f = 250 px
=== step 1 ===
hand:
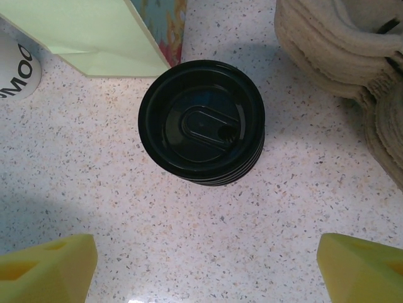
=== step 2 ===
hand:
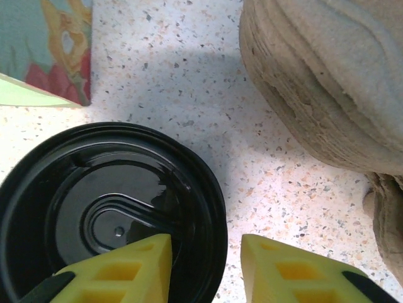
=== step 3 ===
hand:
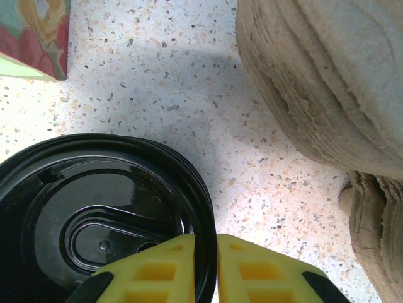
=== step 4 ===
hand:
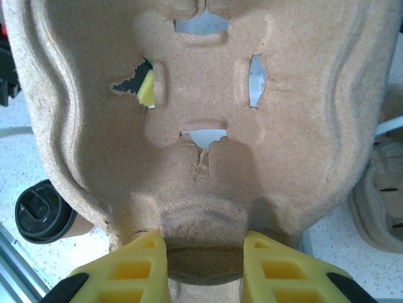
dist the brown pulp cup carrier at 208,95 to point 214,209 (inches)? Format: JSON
{"value_in": 1.8}

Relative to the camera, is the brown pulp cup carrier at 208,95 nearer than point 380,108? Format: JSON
{"value": false}

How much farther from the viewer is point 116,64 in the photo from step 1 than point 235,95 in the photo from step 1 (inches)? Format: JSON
{"value_in": 2.1}

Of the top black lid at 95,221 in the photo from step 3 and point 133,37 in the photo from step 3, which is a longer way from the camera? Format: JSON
{"value": "point 133,37 in the photo from step 3"}

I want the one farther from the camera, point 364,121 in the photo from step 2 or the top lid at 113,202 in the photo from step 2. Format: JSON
{"value": "top lid at 113,202 in the photo from step 2"}

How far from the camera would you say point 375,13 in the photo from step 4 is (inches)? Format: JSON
{"value_in": 2.5}

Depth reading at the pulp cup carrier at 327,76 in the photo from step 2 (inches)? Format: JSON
{"value_in": 2.7}

